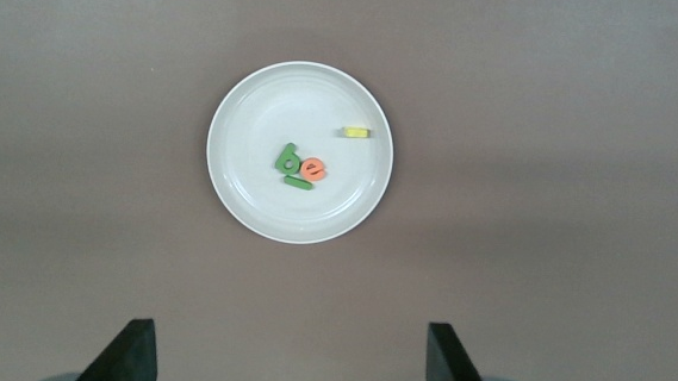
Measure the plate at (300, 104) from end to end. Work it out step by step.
Physical span ≈ 19.7 cm
Opposite edges: (207, 152), (392, 152)
Apparent span = 392 - 207 = 185 px
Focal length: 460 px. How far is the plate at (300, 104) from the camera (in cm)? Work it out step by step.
Distance = focal length × physical span / apparent span = 460 × 19.7 / 185 = 49.0 cm
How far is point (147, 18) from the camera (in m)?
0.482
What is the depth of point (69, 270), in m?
0.544
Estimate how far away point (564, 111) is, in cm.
50.4
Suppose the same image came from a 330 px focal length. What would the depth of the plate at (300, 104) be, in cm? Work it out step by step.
Distance = focal length × physical span / apparent span = 330 × 19.7 / 185 = 35.1 cm
